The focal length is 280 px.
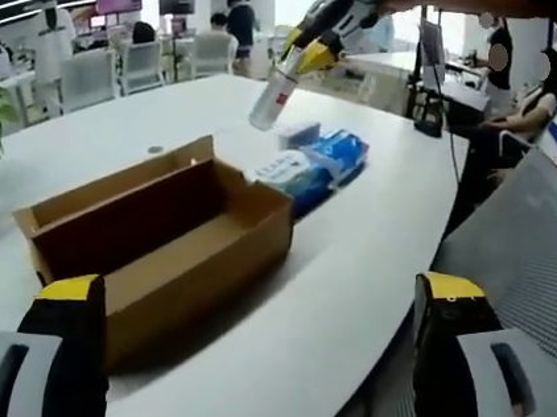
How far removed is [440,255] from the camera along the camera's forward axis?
37.9 centimetres

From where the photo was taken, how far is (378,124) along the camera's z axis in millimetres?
784

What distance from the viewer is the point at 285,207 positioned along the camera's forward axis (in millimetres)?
318

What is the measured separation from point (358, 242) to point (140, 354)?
1.049 ft

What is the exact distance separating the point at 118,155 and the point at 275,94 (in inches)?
17.66

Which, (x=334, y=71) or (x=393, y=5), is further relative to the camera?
(x=334, y=71)

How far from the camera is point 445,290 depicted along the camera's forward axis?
0.299 feet

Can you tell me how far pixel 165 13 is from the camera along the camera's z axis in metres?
2.845

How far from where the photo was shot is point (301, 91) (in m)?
1.034

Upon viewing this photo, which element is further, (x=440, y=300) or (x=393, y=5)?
(x=393, y=5)

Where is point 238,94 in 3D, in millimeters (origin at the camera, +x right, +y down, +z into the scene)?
(-149, -425, 978)

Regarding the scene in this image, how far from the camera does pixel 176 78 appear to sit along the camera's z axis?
352.1 centimetres

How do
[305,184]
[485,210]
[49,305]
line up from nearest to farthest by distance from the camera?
[49,305] < [485,210] < [305,184]

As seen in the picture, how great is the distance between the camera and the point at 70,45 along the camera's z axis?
169.5 cm

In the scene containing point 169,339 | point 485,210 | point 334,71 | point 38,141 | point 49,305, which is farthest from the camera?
point 334,71

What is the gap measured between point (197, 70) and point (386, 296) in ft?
10.050

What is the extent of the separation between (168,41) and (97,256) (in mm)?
4058

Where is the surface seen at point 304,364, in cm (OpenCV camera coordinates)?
(2.9, 16.3, 25.6)

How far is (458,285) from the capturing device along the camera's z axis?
0.093 metres

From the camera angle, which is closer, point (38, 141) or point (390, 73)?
point (38, 141)

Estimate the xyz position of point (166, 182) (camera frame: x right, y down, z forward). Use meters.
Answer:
(-0.149, -0.031, 0.353)

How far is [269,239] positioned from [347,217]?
177mm

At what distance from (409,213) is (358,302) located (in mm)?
215
